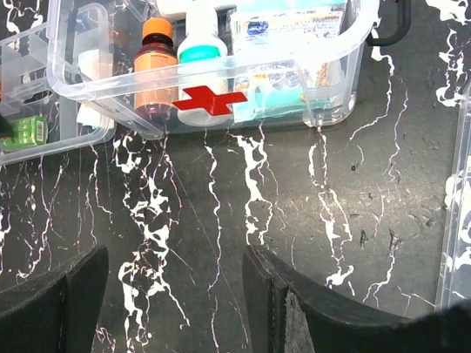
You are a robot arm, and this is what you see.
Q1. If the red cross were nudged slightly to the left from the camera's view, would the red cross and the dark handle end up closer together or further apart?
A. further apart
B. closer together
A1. A

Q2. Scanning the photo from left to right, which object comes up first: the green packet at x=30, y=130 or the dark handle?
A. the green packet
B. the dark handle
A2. A

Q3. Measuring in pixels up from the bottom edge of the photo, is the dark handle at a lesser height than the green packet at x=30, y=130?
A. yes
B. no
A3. B

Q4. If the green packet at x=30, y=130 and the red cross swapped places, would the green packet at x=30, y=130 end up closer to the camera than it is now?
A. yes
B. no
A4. A

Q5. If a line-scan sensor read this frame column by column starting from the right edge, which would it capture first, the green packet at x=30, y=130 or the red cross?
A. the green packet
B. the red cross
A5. B

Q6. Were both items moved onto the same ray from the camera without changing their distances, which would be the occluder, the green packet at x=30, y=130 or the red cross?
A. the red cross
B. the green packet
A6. A

